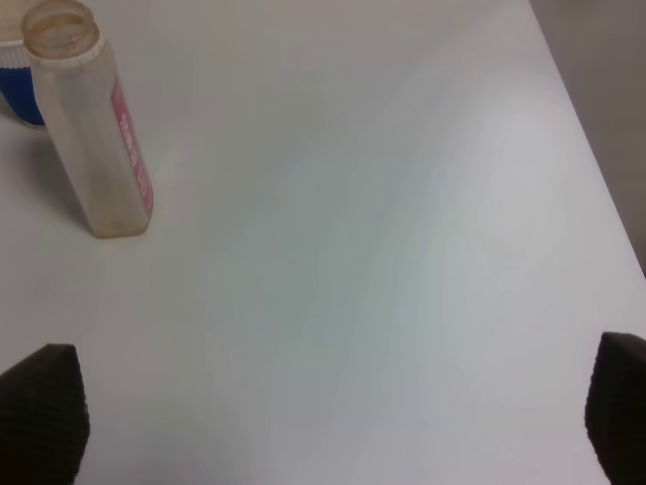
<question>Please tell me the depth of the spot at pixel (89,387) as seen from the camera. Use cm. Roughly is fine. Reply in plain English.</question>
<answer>The spot at pixel (89,387) sits 35 centimeters from the camera.</answer>
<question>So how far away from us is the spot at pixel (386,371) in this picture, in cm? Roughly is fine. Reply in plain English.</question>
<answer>Seen from the camera, the spot at pixel (386,371) lies at a depth of 36 centimeters.</answer>
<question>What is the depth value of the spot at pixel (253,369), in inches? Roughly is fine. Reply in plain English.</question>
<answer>From the viewpoint of this photo, the spot at pixel (253,369) is 14 inches away.</answer>
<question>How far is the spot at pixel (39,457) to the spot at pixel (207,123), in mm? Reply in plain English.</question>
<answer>The vector from the spot at pixel (39,457) to the spot at pixel (207,123) has a length of 407 millimeters.</answer>
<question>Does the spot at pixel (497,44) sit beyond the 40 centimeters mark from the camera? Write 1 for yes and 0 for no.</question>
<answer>1</answer>
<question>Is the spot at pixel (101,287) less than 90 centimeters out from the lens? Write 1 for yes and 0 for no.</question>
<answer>1</answer>
